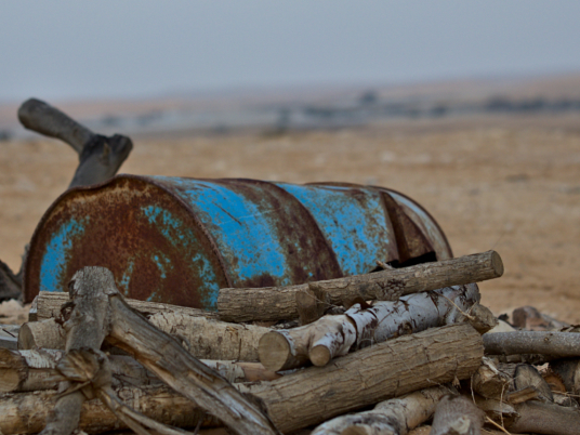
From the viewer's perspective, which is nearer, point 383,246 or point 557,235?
point 383,246

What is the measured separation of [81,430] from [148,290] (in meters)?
1.16

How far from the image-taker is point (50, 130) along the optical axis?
245 inches

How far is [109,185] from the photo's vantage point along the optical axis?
4.37 m

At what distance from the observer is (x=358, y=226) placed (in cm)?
477

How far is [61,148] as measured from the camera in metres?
17.9

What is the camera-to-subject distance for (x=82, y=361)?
120 inches

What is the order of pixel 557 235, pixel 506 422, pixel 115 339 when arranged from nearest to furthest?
pixel 115 339
pixel 506 422
pixel 557 235

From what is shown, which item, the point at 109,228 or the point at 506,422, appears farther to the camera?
the point at 109,228

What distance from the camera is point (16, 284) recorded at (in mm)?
5781

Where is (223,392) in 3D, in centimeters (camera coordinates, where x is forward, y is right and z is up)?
(312, -25, -66)

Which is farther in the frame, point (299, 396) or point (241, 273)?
point (241, 273)

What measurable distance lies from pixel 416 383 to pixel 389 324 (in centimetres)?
28

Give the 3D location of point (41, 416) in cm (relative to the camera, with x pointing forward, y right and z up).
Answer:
(317, -97, -78)

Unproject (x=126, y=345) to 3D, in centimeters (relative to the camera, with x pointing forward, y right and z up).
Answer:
(314, -63, -49)

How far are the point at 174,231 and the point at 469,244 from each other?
548 cm

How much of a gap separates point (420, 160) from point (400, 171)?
149 centimetres

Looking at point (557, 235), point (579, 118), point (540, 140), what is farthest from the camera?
point (579, 118)

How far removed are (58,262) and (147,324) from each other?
166cm

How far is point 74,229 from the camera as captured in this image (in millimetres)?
4560

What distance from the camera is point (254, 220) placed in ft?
14.0

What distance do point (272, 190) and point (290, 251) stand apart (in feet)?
1.44

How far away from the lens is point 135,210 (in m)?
4.30
